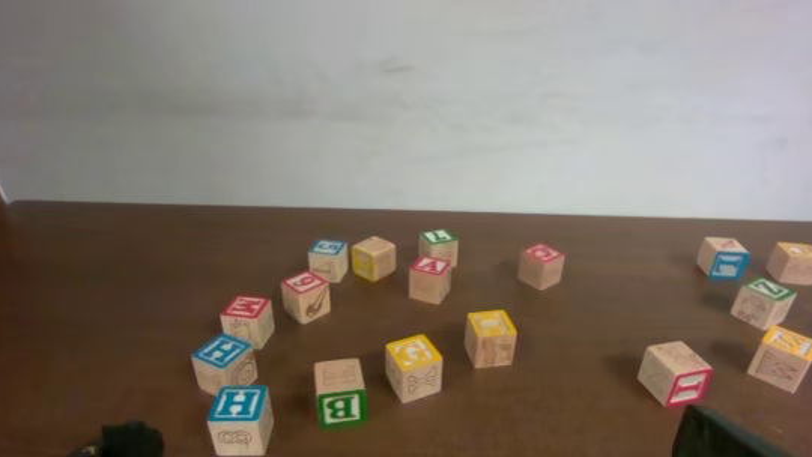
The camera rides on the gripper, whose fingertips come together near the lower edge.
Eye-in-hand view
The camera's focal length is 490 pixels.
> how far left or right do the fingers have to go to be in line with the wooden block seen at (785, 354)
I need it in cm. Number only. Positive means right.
+27.0
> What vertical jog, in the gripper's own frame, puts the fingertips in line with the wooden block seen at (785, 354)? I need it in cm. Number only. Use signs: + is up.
-13.1
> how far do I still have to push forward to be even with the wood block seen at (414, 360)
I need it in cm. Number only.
19.9
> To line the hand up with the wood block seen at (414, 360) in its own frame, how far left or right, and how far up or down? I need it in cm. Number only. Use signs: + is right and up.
+0.7, -12.6
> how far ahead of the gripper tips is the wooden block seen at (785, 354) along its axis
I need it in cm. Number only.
21.2
